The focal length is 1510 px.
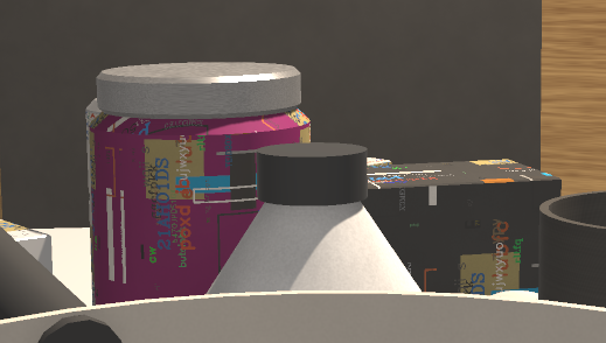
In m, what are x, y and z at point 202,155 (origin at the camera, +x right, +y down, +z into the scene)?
(-0.035, -0.006, 0.533)

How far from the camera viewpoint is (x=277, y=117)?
1.802 feet

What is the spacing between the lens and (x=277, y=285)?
39.1cm

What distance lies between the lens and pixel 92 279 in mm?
694

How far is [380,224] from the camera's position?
2.218 ft

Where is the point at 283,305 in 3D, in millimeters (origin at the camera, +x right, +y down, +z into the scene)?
(-4, 29, 326)

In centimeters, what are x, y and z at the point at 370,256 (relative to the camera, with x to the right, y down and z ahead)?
(1.8, 2.2, 39.9)

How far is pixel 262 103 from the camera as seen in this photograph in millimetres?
542

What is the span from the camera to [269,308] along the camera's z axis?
1.070 ft

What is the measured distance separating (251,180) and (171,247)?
38 millimetres

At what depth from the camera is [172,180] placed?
534 mm

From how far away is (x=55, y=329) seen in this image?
0.308 meters

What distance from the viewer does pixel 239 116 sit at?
53.9cm
